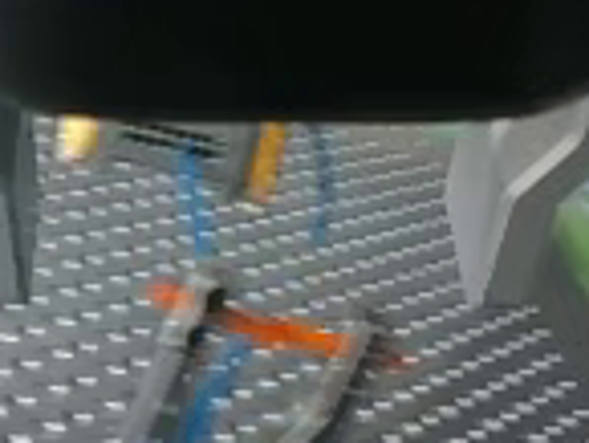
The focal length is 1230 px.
Prompt: Find the real distance, not the image one, between the spot at pixel x=111, y=172 and the spot at pixel x=180, y=197. I need it in m. Roughly is fine.
Response: 0.03 m

Prompt: How far off is the spot at pixel x=221, y=233 from whoever took this picture (m)? Roughly is fine.
Response: 0.55 m

Prompt: Given 0.4 m, is the spot at pixel x=111, y=172 nearer the camera than that? Reply YES or NO.
Response: NO

Prompt: Between the spot at pixel x=46, y=388 and the spot at pixel x=180, y=197, which is further from where the shot was taken?
Response: the spot at pixel x=180, y=197

